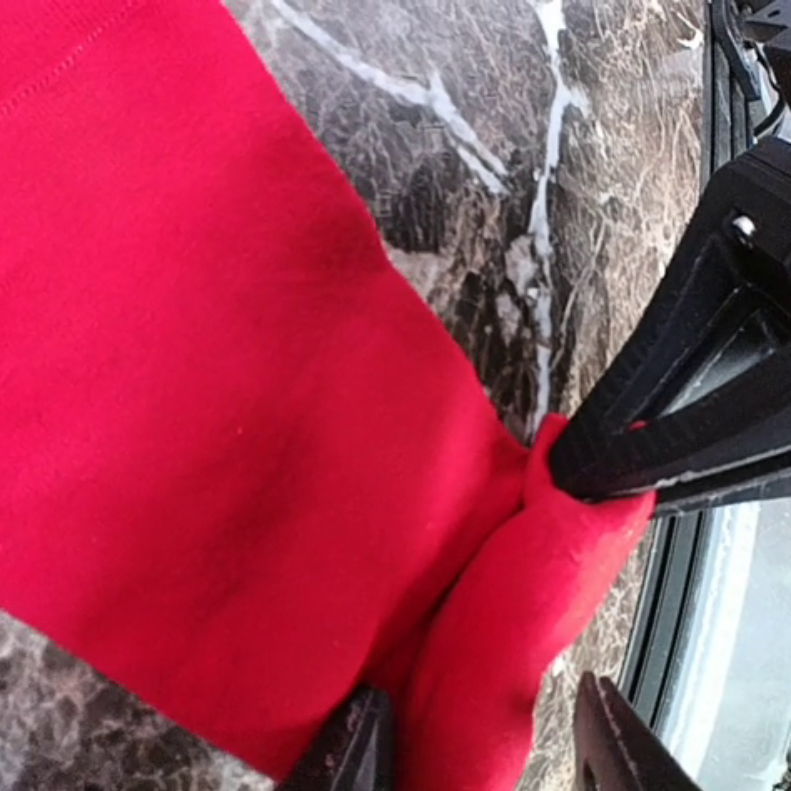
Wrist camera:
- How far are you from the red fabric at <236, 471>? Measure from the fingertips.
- 5.7 cm
